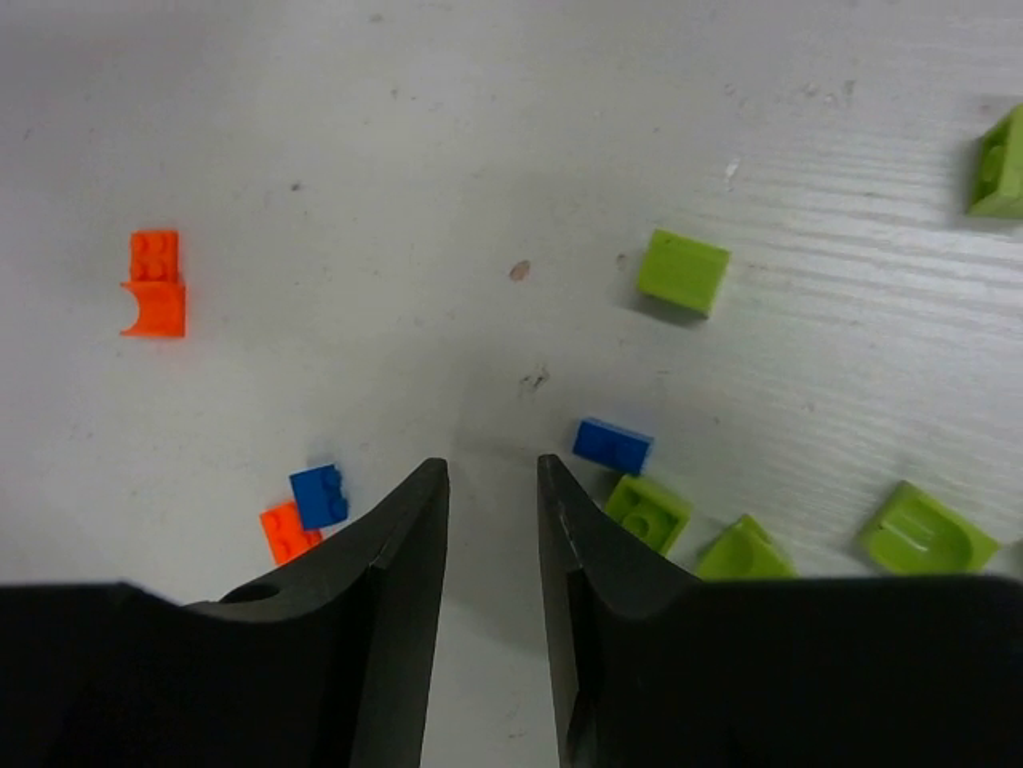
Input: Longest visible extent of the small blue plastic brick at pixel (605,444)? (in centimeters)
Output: around 1.5 cm
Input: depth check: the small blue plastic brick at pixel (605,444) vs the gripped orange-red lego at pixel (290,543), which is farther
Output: the gripped orange-red lego
